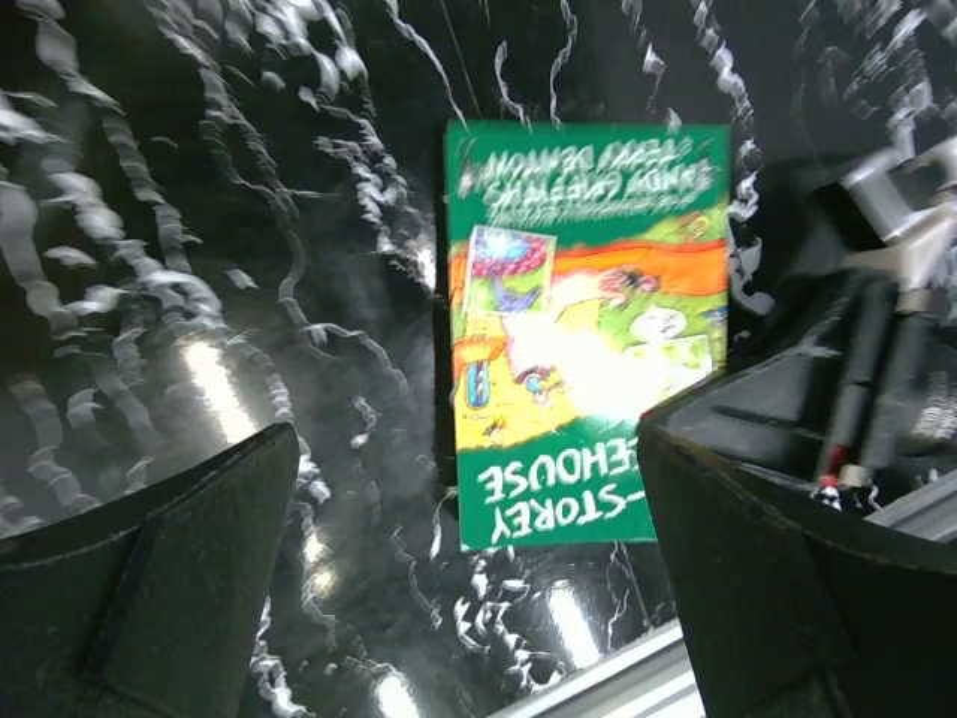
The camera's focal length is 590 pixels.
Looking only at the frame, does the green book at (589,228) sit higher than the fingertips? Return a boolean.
true

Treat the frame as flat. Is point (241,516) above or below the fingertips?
below

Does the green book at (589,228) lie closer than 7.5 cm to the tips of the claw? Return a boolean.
false

